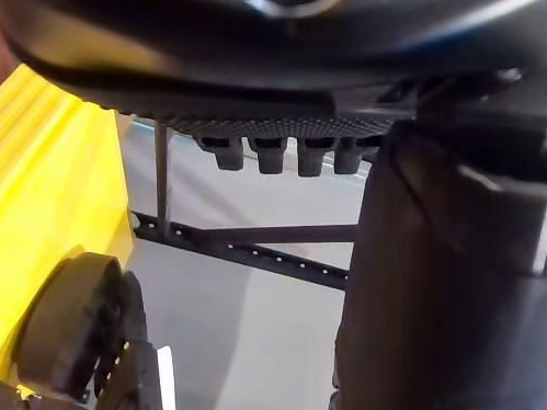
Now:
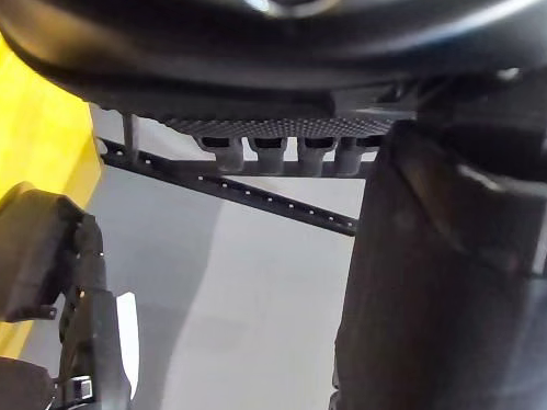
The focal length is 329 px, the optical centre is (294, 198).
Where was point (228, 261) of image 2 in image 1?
[261, 335]
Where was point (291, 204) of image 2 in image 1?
[325, 270]
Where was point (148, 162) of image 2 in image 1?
[179, 233]
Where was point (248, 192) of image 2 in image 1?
[279, 259]
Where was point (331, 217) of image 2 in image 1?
hidden
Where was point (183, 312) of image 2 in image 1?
[214, 397]
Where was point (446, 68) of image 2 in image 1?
on the gripper
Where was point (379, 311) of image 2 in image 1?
on the gripper
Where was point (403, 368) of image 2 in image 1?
on the gripper
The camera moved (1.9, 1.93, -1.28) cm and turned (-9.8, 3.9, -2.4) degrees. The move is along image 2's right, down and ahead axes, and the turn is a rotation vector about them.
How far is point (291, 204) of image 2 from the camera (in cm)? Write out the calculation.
In image 1: (325, 270)
Lens distortion: small
With the camera's turn undone = (325, 270) rotated by (9.8, -3.9, 2.4) degrees = (300, 213)
Parallax in x = 300 - 291 = 9 px, too small to triangulate
Estimated depth ≈ 75.5 cm
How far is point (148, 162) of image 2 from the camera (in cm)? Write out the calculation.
In image 1: (179, 233)
Lens distortion: small
With the camera's turn undone = (179, 233) rotated by (9.8, -3.9, 2.4) degrees = (153, 171)
Parallax in y = 171 - 162 = 9 px, too small to triangulate
Estimated depth ≈ 66.5 cm
